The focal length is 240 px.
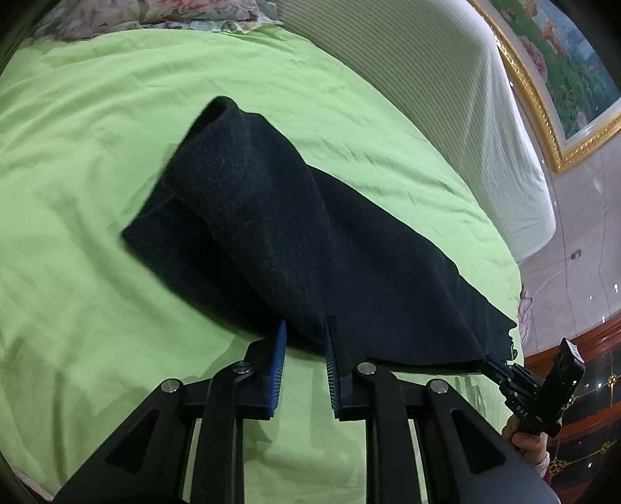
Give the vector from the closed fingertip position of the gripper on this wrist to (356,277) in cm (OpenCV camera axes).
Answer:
(3.8, -2.0, 5.2)

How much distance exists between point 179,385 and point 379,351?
0.150 metres

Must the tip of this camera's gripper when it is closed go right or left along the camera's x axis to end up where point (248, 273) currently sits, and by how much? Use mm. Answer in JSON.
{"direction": "left", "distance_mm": 28}

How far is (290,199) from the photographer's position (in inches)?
5.77

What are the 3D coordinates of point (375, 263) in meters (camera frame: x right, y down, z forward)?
(0.058, 0.004, 0.198)

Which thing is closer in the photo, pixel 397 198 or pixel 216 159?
pixel 216 159

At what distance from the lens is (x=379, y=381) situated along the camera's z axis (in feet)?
0.220

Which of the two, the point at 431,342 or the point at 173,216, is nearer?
the point at 173,216

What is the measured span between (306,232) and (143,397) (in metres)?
0.138

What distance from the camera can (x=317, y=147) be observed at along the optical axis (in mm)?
252

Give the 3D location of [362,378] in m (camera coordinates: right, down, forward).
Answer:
(0.018, 0.039, 0.069)

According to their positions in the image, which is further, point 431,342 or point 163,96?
point 431,342

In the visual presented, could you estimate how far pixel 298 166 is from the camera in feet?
0.521

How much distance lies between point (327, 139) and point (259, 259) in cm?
22.4

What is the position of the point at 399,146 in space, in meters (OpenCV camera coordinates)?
(0.171, -0.207, 0.387)

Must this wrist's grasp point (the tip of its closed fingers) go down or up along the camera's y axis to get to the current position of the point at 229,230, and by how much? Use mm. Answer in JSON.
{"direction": "up", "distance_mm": 47}

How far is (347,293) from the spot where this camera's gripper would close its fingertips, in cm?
5.2

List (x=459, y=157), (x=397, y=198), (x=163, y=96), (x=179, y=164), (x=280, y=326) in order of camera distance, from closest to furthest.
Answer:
(x=179, y=164) → (x=280, y=326) → (x=163, y=96) → (x=397, y=198) → (x=459, y=157)

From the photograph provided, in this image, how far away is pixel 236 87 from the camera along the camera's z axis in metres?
0.208

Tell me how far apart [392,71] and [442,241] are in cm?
41.3

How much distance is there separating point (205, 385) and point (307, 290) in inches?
3.19

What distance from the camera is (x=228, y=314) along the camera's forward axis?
132mm

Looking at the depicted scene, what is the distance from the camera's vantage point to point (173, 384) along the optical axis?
0.202 feet

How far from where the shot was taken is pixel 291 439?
0.120 metres

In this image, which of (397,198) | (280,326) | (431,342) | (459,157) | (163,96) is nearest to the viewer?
(280,326)

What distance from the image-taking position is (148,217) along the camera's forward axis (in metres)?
0.115

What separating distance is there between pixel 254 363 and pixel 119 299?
8.7cm
